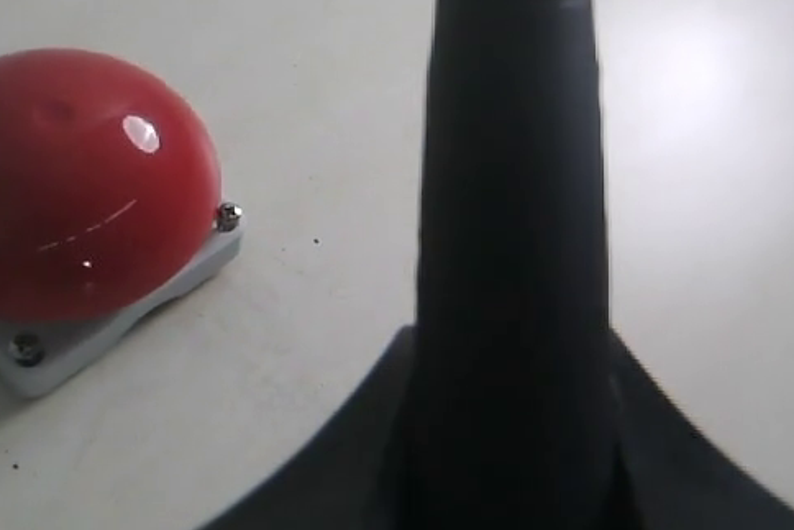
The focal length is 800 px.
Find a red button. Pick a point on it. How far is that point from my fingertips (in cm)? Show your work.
Where the fingertips would meet: at (515, 380), depth: about 12.0 cm
Red button: at (100, 164), depth: about 23.2 cm
Forward = object depth - fingertip depth = 23.2 - 12.0 = 11.2 cm
Right of the fingertips: about -11.6 cm
Down from the fingertips: about -3.2 cm
Distance = sqrt(forward^2 + right^2 + down^2) = sqrt(11.2^2 + (-11.6)^2 + (-3.2)^2) = 16.4 cm
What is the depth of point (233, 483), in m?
0.269
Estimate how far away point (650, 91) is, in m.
0.457
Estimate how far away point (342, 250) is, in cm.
32.7
